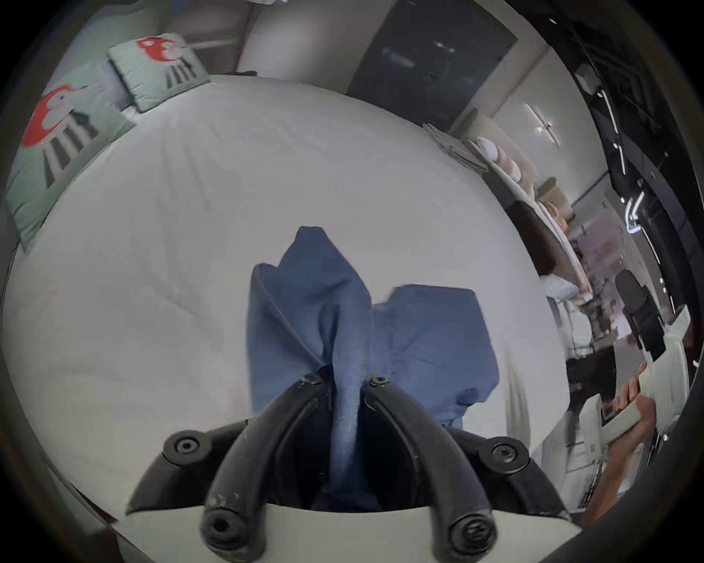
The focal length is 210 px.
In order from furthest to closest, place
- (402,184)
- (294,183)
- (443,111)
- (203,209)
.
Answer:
(443,111)
(402,184)
(294,183)
(203,209)

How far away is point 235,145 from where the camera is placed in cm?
29.2

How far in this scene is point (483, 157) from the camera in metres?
1.79

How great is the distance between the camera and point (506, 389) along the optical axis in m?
0.26

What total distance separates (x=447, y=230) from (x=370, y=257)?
22.8 cm

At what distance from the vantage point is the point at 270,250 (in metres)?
0.22

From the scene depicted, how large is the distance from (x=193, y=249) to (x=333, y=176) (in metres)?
0.26

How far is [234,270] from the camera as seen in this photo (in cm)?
19.5

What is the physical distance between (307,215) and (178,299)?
0.19 metres

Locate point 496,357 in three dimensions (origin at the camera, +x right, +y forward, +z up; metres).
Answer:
(0.242, 0.282, -0.129)

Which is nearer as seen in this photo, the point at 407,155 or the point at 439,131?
the point at 407,155

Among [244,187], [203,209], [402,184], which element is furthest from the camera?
[402,184]

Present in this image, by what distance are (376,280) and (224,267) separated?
17.8 cm

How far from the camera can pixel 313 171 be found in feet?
1.06

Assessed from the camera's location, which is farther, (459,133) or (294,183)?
(459,133)

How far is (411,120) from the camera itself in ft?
6.91

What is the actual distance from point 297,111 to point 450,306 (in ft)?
2.07

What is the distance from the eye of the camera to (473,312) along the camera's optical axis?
0.30 metres

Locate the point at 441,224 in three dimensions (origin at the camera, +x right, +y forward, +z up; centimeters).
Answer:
(18.4, 39.8, 11.7)

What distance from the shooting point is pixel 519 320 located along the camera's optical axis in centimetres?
37.3

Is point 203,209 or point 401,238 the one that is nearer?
point 203,209

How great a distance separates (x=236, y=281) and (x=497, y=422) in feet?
1.36

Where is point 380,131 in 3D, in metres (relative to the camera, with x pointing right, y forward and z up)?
(0.096, 0.589, 0.513)
